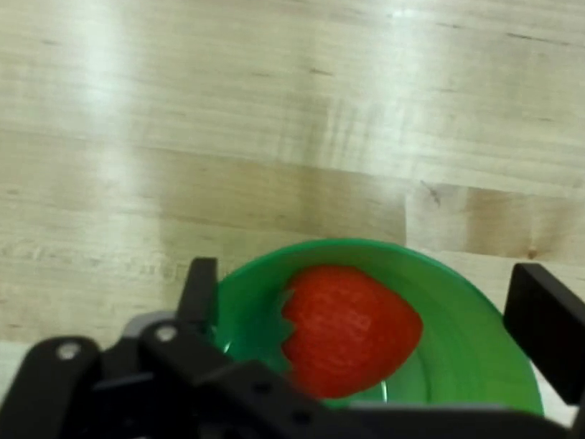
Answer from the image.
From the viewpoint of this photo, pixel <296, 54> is 0.191 m away.
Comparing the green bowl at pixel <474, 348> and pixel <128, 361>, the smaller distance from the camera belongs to pixel <128, 361>.
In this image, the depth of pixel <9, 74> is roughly 0.179 m.
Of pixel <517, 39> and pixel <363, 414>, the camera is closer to pixel <363, 414>.
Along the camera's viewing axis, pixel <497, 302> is 0.220 m out.
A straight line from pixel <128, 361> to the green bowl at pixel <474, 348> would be 0.129 m long.
